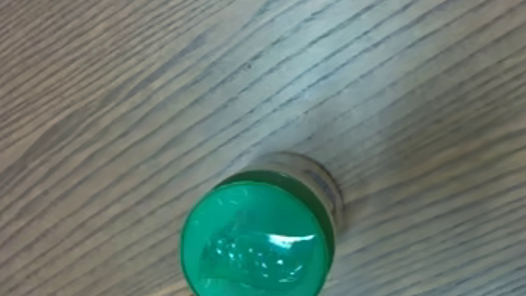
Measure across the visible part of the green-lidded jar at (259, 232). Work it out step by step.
Physical size ~ 6.1 cm
Opposite edges: (215, 188), (318, 291)
Size in pixels = sqrt((318 - 215)**2 + (291 - 188)**2) = 146 px
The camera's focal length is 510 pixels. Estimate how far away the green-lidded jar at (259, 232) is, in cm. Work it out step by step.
Distance from the camera = focal length * physical size / size in pixels = 510 * 6.1 / 146 = 21.3 cm
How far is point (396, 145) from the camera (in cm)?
27.9
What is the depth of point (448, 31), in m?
0.263
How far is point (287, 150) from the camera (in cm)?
28.8
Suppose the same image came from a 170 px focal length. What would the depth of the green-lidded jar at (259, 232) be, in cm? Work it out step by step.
Distance from the camera = focal length * physical size / size in pixels = 170 * 6.1 / 146 = 7.1 cm
